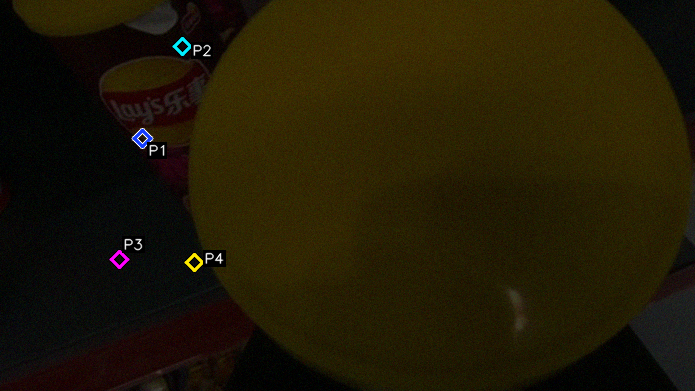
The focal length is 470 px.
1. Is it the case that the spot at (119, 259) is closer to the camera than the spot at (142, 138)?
No.
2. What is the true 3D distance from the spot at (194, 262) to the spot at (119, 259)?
~6.5 centimeters
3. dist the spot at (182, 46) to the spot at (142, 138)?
Approximately 5.4 centimeters.
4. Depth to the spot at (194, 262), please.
It's 36.9 centimeters away.
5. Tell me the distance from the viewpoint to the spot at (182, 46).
I'd say 20.8 centimeters.
